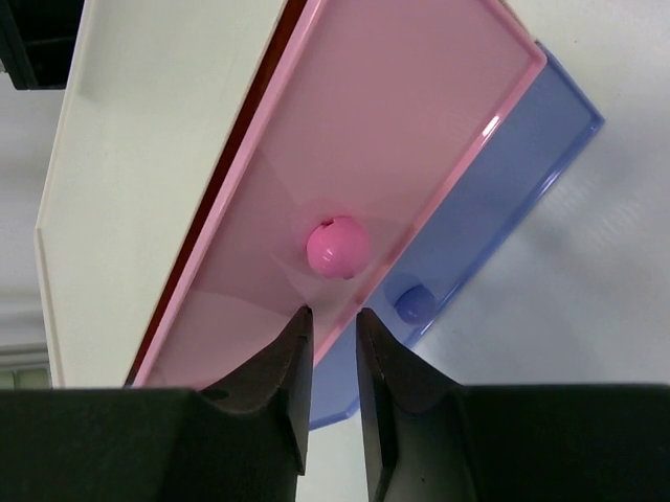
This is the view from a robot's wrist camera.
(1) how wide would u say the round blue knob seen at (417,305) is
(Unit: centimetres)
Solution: It measures about 2.0 centimetres.
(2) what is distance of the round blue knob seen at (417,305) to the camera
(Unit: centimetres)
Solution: That's 20.1 centimetres.
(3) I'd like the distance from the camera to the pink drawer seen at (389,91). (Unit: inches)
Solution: The depth is 4.1 inches.
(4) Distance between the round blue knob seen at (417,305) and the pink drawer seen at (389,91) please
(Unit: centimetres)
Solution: Roughly 11.9 centimetres in a straight line.
